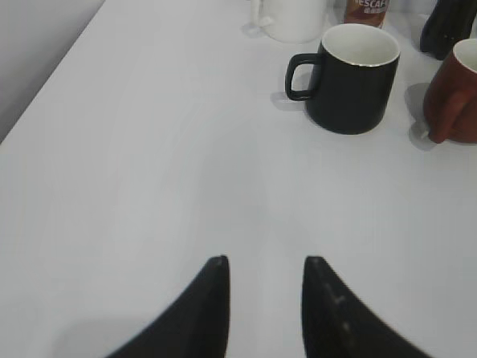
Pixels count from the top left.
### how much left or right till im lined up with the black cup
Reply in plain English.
With respect to the gripper tips, the lateral displacement of the black cup is 3.4 inches right.

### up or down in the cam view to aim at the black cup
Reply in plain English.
Aiming the end effector at the black cup requires, in the camera image, a move up.

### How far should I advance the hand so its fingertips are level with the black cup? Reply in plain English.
The gripper's remaining advance to be level with the black cup is 11.1 inches.

